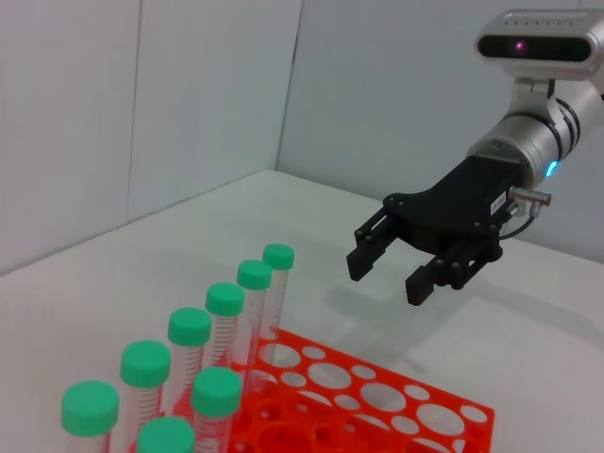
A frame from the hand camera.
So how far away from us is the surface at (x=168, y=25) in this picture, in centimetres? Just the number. 60.6
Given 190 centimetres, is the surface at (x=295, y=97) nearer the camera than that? yes
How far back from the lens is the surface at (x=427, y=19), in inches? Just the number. 32.3
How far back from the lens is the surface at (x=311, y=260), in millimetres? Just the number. 650
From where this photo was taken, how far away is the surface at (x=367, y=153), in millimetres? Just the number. 916
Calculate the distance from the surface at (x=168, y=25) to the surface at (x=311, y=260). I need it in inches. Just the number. 11.6
